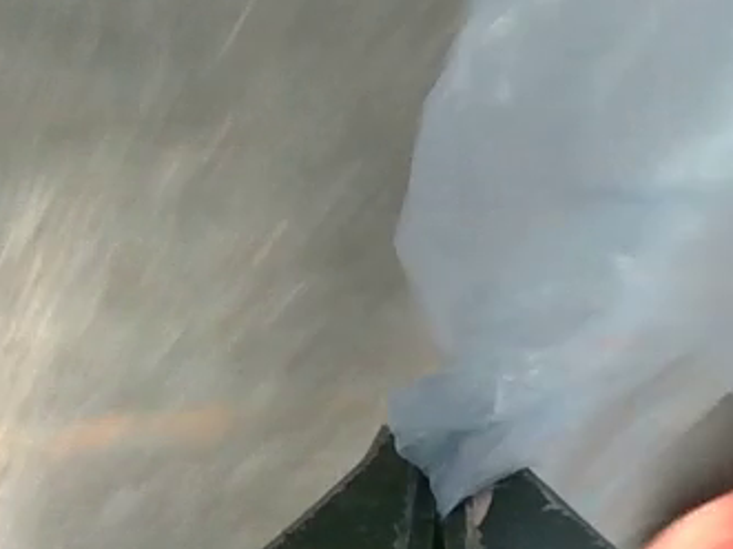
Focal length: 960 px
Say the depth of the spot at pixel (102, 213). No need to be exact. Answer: 32 centimetres
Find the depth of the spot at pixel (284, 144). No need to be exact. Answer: 33 centimetres
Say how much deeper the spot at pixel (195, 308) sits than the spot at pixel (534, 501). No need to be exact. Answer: 23 centimetres
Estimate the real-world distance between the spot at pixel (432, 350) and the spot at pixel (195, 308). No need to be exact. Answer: 8 centimetres
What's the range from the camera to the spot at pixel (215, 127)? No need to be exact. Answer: 33 centimetres
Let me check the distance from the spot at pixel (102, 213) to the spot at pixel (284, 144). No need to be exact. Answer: 6 centimetres
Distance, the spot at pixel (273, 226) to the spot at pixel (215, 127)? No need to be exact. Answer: 4 centimetres
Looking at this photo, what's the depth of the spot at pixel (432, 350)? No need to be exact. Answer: 34 centimetres
